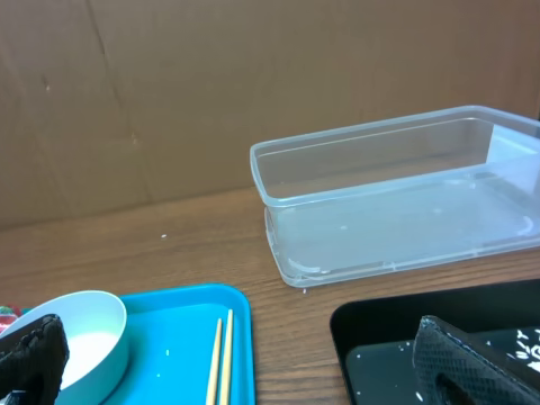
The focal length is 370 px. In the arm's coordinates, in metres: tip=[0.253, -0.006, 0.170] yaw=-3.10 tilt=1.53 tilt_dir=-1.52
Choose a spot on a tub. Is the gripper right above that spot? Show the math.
Tub: pixel (411, 191)
Spot straight below the gripper: below the picture
Offset right in the picture: about 0.145 m
Offset up in the picture: about 0.239 m
Picture right, in the arm's axes = (cos(yaw), sin(yaw)) = (cos(-3.10), sin(-3.10)) = (-0.999, -0.042)
Picture up, in the arm's axes = (-sin(yaw), cos(yaw)) = (0.042, -0.999)
Move = offset right * picture right + offset up * picture up = 0.145 * (-0.999, -0.042) + 0.239 * (0.042, -0.999) = (-0.135, -0.245) m
Target = tip + move = (0.253, -0.006) + (-0.135, -0.245) = (0.118, -0.251) m
Distance to move = sqrt((-0.135)^2 + (-0.245)^2) = 0.280 m
Lined up (within 0.02 m)? 0.280 >= 0.02, so no
